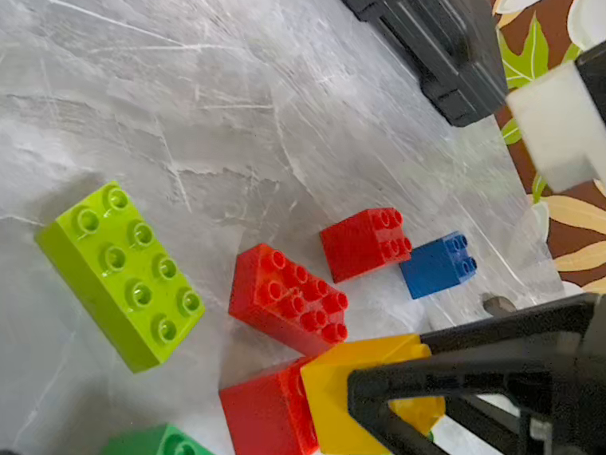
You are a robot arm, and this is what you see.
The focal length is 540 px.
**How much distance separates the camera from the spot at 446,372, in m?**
0.173 m.

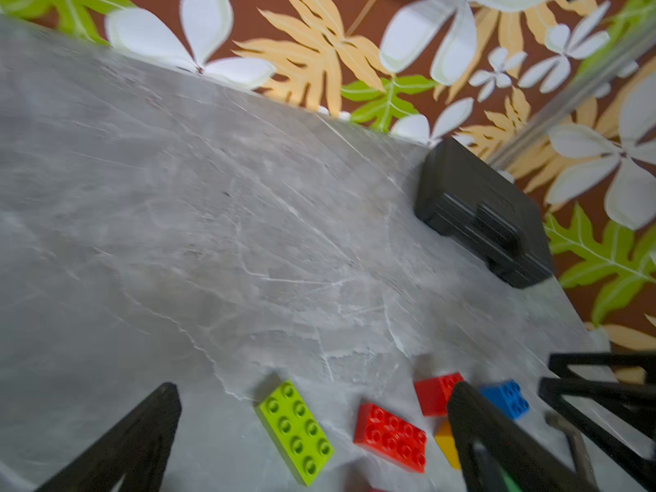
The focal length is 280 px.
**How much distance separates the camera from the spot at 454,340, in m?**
0.373 m.

